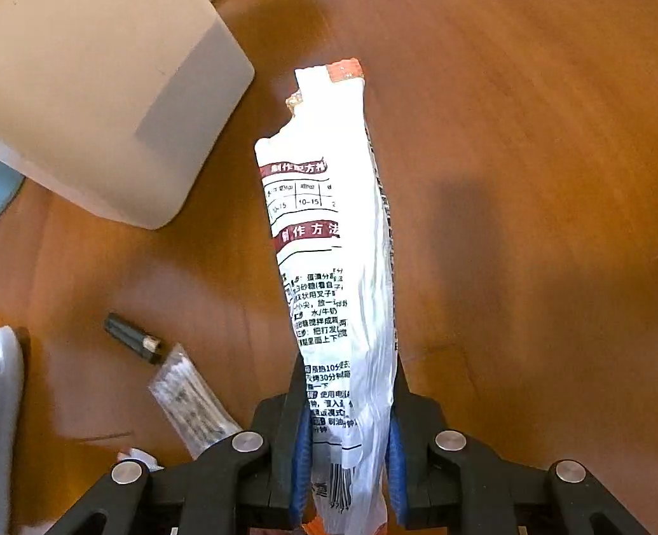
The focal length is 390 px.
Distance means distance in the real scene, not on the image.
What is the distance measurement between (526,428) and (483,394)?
3.2 centimetres

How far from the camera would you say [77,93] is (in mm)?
214

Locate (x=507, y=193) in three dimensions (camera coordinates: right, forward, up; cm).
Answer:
(11.3, 22.9, 4.7)

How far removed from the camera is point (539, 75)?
0.249 m

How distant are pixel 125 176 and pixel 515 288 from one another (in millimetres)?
288

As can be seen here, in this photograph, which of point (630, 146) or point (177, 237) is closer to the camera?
point (630, 146)

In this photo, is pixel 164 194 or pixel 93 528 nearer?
pixel 93 528

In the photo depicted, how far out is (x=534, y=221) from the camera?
216mm

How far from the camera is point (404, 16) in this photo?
0.328m

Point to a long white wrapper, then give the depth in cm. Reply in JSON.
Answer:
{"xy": [334, 278], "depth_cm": 8.5}

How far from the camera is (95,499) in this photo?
5.4 centimetres

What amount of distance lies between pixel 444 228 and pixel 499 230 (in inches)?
1.36

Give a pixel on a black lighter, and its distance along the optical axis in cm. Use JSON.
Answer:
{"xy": [132, 338], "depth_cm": 30.2}

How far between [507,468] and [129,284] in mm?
361

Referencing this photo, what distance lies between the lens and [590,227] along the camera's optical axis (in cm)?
20.0

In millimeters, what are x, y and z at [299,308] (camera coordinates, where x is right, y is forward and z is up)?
(-7, 87, -9)

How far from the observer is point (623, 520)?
0.142ft

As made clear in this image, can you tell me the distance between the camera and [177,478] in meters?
0.068

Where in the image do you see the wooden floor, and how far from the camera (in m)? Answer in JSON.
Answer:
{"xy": [573, 151], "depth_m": 0.220}

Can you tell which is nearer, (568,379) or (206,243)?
(568,379)
